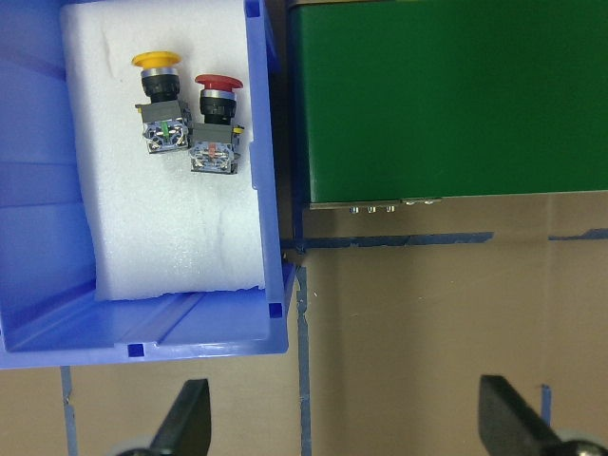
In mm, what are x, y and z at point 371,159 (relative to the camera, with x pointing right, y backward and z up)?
(51, -344, 55)

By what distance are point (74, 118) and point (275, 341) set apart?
27.0 cm

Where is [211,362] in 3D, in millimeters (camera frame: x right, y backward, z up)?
(-95, -441, -133)

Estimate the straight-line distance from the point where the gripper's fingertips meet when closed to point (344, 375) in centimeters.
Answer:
29.5

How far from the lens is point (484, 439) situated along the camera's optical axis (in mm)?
140

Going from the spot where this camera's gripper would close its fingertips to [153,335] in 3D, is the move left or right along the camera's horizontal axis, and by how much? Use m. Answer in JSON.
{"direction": "left", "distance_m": 0.123}

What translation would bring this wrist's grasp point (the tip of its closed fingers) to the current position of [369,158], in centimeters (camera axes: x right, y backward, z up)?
(3.6, -18.3, 11.3)

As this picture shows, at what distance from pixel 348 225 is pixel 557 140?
18.7 centimetres

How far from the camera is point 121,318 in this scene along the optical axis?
0.35 metres

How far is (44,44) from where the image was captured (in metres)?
0.36

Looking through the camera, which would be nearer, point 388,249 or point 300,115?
point 300,115

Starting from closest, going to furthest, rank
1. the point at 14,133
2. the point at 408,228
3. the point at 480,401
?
1. the point at 480,401
2. the point at 14,133
3. the point at 408,228

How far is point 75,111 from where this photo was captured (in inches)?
15.31

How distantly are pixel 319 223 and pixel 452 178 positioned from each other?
13.4cm

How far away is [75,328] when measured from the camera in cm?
34.3

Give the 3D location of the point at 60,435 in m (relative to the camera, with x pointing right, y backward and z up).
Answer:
(-0.253, -0.452, -0.212)

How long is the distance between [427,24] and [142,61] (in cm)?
22.4

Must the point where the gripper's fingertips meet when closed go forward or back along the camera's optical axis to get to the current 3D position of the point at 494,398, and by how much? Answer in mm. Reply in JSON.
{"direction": "back", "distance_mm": 28}

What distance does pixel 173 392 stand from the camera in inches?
17.52

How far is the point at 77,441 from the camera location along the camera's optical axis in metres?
0.45

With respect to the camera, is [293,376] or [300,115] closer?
[300,115]

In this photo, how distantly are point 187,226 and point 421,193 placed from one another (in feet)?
0.67

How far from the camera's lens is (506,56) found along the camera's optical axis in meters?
0.33

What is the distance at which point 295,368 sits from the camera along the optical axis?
0.44 m

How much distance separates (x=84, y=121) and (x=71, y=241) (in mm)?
107

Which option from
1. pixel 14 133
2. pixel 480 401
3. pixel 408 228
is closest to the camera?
pixel 480 401

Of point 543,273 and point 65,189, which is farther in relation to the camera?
point 543,273
